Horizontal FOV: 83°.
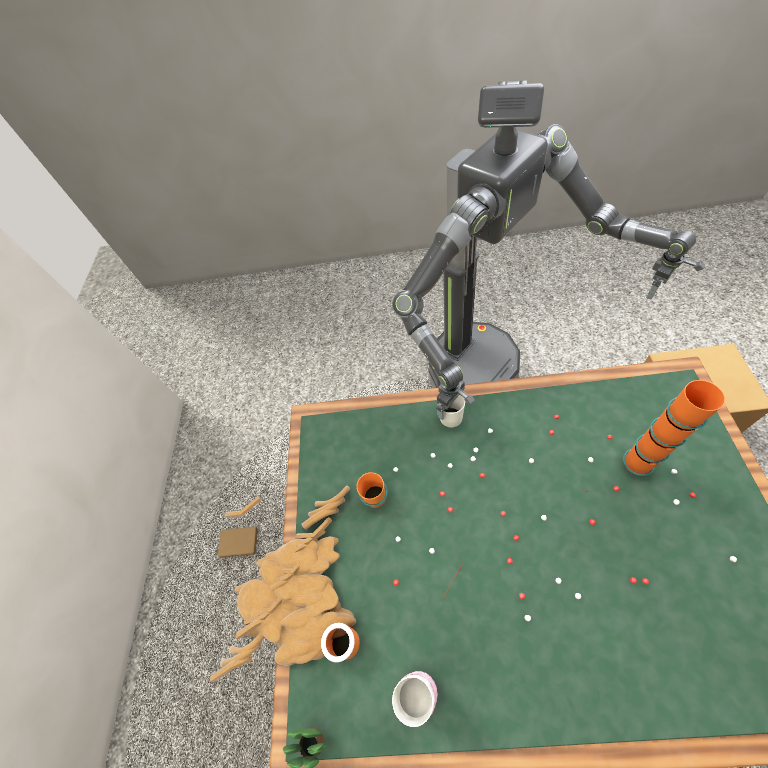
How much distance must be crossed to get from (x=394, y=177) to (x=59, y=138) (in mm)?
1996

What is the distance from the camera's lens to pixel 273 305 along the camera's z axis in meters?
3.250

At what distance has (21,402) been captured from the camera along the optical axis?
170.3cm

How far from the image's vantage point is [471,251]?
1887 millimetres

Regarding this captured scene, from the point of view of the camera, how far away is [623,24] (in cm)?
223.0

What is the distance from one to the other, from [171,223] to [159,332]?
79.7 cm

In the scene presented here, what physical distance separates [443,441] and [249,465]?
54.53 inches

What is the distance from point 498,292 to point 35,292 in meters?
2.594

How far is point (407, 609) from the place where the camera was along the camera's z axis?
4.568 ft

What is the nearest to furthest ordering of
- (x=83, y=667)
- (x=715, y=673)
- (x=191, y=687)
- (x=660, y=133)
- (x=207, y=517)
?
(x=715, y=673) → (x=83, y=667) → (x=191, y=687) → (x=207, y=517) → (x=660, y=133)

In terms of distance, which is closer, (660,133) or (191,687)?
(191,687)

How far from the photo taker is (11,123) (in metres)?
2.438

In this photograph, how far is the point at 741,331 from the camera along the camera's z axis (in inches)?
103.18

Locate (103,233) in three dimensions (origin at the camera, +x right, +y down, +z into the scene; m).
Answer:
(-1.999, -1.073, 3.075)

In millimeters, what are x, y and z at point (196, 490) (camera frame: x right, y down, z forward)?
(-1099, 624, 2527)

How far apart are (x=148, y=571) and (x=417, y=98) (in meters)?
3.014

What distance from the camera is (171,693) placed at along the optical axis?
2.000 meters

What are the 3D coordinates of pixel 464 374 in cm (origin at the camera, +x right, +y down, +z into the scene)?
(44.9, -5.3, 240.7)

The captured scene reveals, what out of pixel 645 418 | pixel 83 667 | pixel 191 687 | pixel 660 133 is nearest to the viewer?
pixel 645 418

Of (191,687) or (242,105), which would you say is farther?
(242,105)

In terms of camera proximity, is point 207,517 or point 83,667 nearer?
point 83,667

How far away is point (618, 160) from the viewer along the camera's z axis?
2858 mm

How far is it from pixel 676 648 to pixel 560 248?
265.5 centimetres
